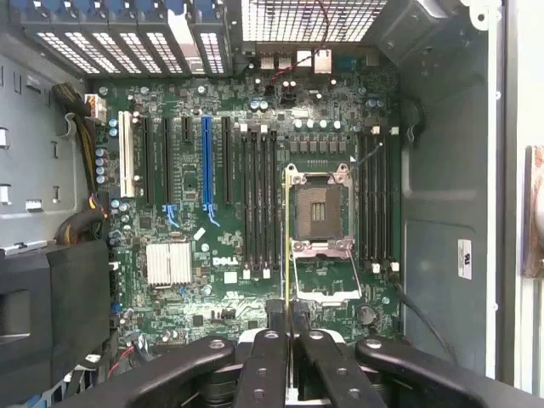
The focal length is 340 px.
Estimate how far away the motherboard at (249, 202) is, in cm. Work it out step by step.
Actual span: about 30.6 cm
Edges: (109, 207), (399, 198)
Span in pixels = sqrt((399 - 109)^2 + (207 - 198)^2) = 290 px
Distance = focal length * actual span / span in pixels = 340 * 30.6 / 290 = 35.9 cm
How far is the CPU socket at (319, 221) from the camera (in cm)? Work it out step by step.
Actual span: about 8.6 cm
Edges: (319, 172), (319, 254)
Span in pixels = 254 - 172 = 82 px
Distance = focal length * actual span / span in pixels = 340 * 8.6 / 82 = 35.7 cm
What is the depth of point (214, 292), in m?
0.358
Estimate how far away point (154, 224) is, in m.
0.351
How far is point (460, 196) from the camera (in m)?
0.267
